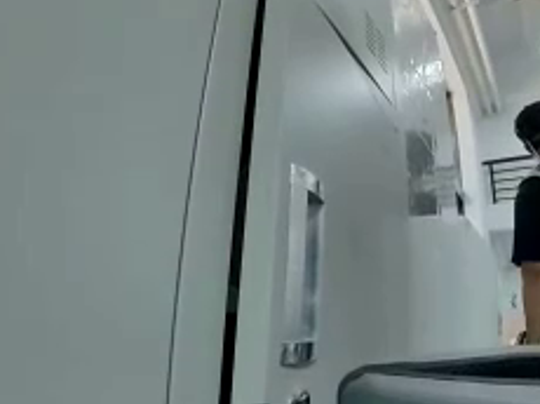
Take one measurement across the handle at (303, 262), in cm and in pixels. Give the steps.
Physical size ~ 13.1 cm
Edge pixels: (298, 368), (308, 173)
Apparent size = sqrt((308 - 298)**2 + (368 - 173)**2) = 195 px
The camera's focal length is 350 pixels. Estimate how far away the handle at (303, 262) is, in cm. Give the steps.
Distance = focal length * physical size / apparent size = 350 * 13.1 / 195 = 23.5 cm
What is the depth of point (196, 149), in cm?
17.1
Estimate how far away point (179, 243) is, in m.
0.158
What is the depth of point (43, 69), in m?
0.112
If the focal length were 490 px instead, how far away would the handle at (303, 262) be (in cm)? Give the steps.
Distance = focal length * physical size / apparent size = 490 * 13.1 / 195 = 32.9 cm
